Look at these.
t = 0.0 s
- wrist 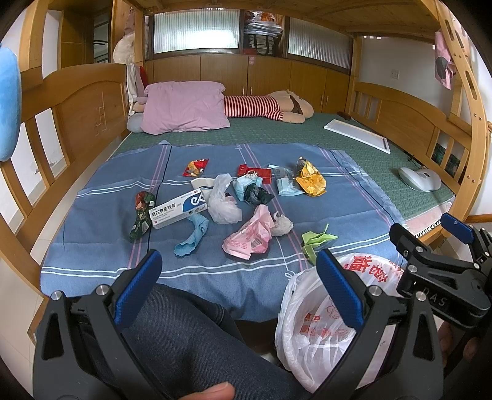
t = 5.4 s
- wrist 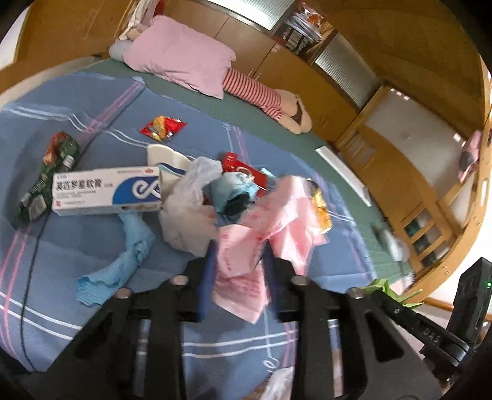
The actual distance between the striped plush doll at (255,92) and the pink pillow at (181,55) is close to 0.48 m.
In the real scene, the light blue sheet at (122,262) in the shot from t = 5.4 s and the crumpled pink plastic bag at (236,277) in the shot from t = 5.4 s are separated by 0.11 m, point to point.
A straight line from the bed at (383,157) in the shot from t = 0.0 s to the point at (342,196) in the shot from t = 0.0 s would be 0.67 m long.
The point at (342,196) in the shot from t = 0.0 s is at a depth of 0.54 m.
